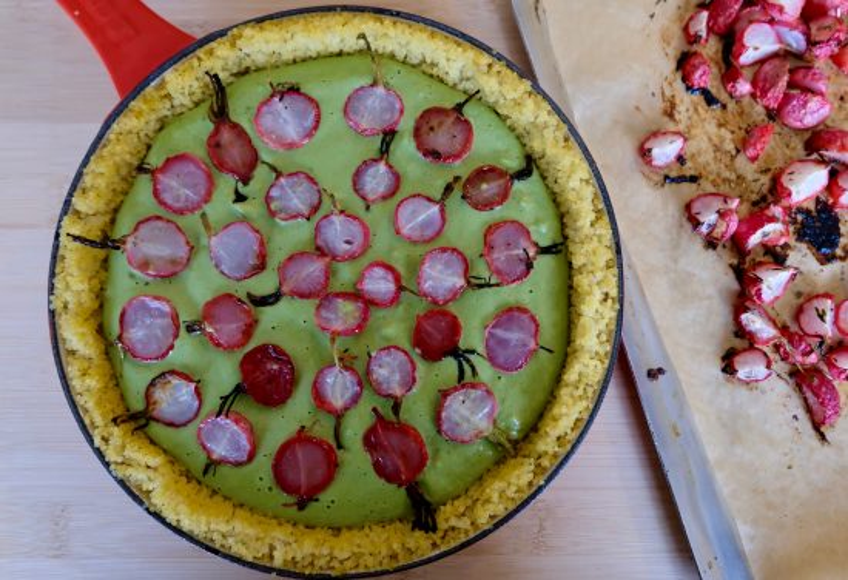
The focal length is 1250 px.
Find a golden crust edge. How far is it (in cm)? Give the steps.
Location: (219, 508)
Endpoints: (94, 443), (575, 147)
Apparent size = √((575 - 94)² + (443 - 147)²) = 565 px
True size ≈ 25.2 cm
Depth = focal length × true size / apparent size = 1250 × 25.2 / 565 = 55.8 cm
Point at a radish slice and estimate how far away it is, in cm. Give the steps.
Location: (228, 139)
Endpoints: (207, 73), (242, 182)
Apparent size = √((242 - 207)² + (182 - 73)²) = 114 px
True size ≈ 5.2 cm
Depth = focal length × true size / apparent size = 1250 × 5.2 / 114 = 57.0 cm
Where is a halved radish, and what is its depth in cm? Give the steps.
Location: (401, 463)
Endpoints: (375, 408), (434, 531)
Apparent size = √((434 - 375)² + (531 - 408)²) = 136 px
True size ≈ 6.1 cm
Depth = focal length × true size / apparent size = 1250 × 6.1 / 136 = 56.1 cm
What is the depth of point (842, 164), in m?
0.637
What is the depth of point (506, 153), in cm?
58.0
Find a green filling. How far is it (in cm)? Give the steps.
Location: (381, 327)
Endpoints: (326, 522), (367, 59)
Apparent size = √((367 - 326)² + (522 - 59)²) = 465 px
True size ≈ 21.1 cm
Depth = focal length × true size / apparent size = 1250 × 21.1 / 465 = 56.7 cm
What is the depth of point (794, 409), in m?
0.623
